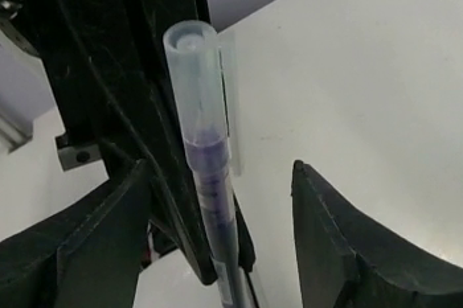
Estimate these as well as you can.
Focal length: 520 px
Distance from the fingertips to the pen: 52mm.
